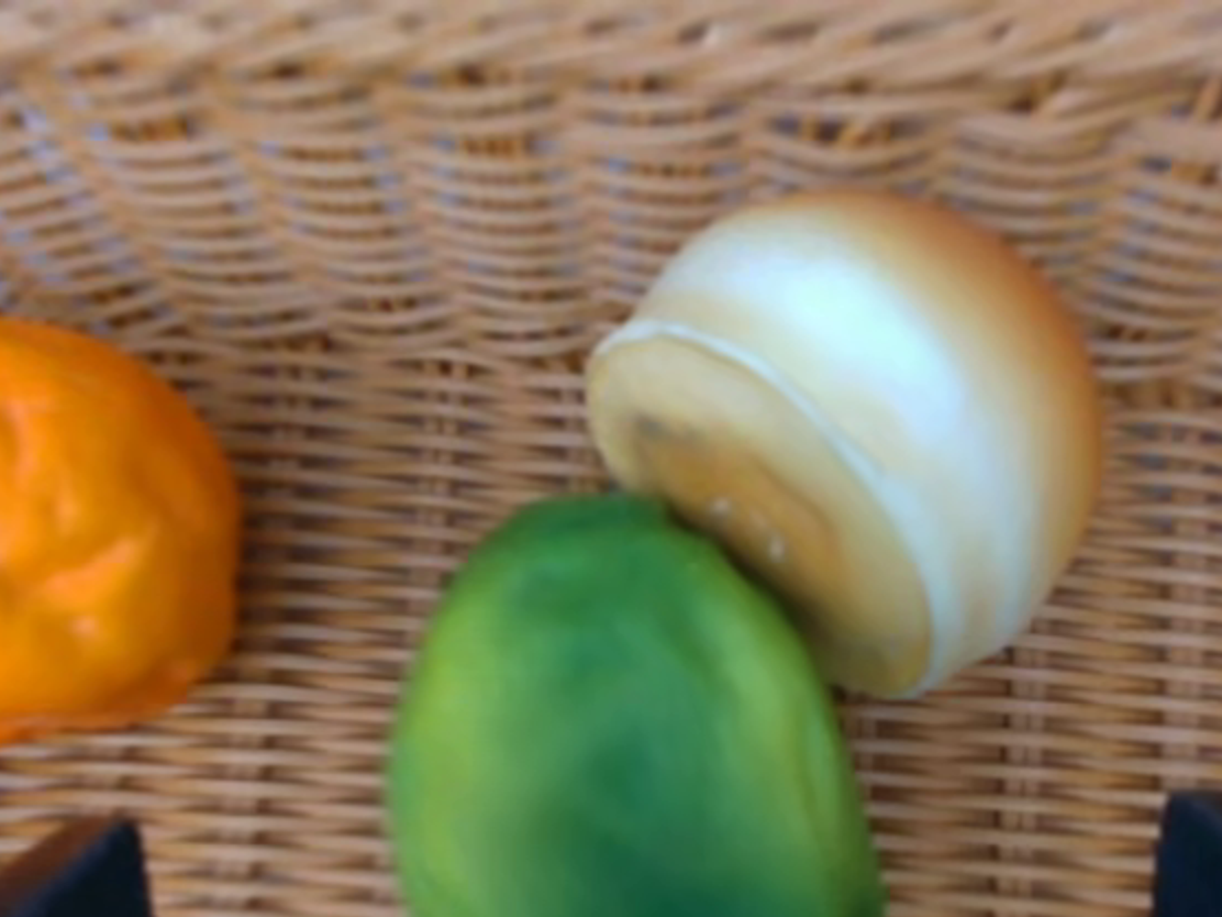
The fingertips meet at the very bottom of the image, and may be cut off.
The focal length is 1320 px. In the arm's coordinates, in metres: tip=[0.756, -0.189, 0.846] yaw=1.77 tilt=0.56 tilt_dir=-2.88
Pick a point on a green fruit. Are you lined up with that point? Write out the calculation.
Green fruit: at (631, 814)
Where the gripper would land: (658, 849)
Offset right in the image ≈ -0.003 m
Offset up in the image ≈ 0.004 m
Image right, in the arm's axes = (cos(yaw), sin(yaw)) = (cos(1.77), sin(1.77)) = (-0.198, 0.980)
Image up, in the arm's axes = (-sin(yaw), cos(yaw)) = (-0.980, -0.198)
Move = offset right · image right + offset up · image up = -0.003 · (-0.198, 0.980) + 0.004 · (-0.980, -0.198) = (-0.003, -0.004) m
Target = tip + move = (0.756, -0.189) + (-0.003, -0.004) = (0.753, -0.193) m
Length of the move = √((-0.003)² + (-0.004)²) = 0.005 m
Lined up (within 0.02 m)? 0.005 < 0.02, so yes
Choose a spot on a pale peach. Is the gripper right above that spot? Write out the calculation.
Pale peach: at (873, 421)
Where the gripper would land: (658, 849)
Offset right in the image ≈ 0.027 m
Offset up in the image ≈ 0.051 m
Image right, in the arm's axes = (cos(yaw), sin(yaw)) = (cos(1.77), sin(1.77)) = (-0.198, 0.980)
Image up, in the arm's axes = (-sin(yaw), cos(yaw)) = (-0.980, -0.198)
Move = offset right · image right + offset up · image up = 0.027 · (-0.198, 0.980) + 0.051 · (-0.980, -0.198) = (-0.055, 0.016) m
Target = tip + move = (0.756, -0.189) + (-0.055, 0.016) = (0.701, -0.173) m
Length of the move = √((-0.055)² + 0.016²) = 0.057 m
Lined up (within 0.02 m)? 0.057 ≥ 0.02, so no
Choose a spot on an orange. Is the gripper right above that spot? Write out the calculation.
Orange: at (49, 528)
Where the gripper would land: (658, 849)
Offset right in the image ≈ -0.074 m
Offset up in the image ≈ 0.039 m
Image right, in the arm's axes = (cos(yaw), sin(yaw)) = (cos(1.77), sin(1.77)) = (-0.198, 0.980)
Image up, in the arm's axes = (-sin(yaw), cos(yaw)) = (-0.980, -0.198)
Move = offset right · image right + offset up · image up = -0.074 · (-0.198, 0.980) + 0.039 · (-0.980, -0.198) = (-0.024, -0.080) m
Target = tip + move = (0.756, -0.189) + (-0.024, -0.080) = (0.732, -0.269) m
Length of the move = √((-0.024)² + (-0.080)²) = 0.084 m
Lined up (within 0.02 m)? 0.084 ≥ 0.02, so no
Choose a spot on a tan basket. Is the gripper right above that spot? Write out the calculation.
Tan basket: at (346, 130)
Where the gripper would land: (658, 849)
Offset right in the image ≈ -0.043 m
Offset up in the image ≈ 0.100 m
Image right, in the arm's axes = (cos(yaw), sin(yaw)) = (cos(1.77), sin(1.77)) = (-0.198, 0.980)
Image up, in the arm's axes = (-sin(yaw), cos(yaw)) = (-0.980, -0.198)
Move = offset right · image right + offset up · image up = -0.043 · (-0.198, 0.980) + 0.100 · (-0.980, -0.198) = (-0.089, -0.062) m
Target = tip + move = (0.756, -0.189) + (-0.089, -0.062) = (0.667, -0.251) m
Length of the move = √((-0.089)² + (-0.062)²) = 0.108 m
Lined up (within 0.02 m)? 0.108 ≥ 0.02, so no
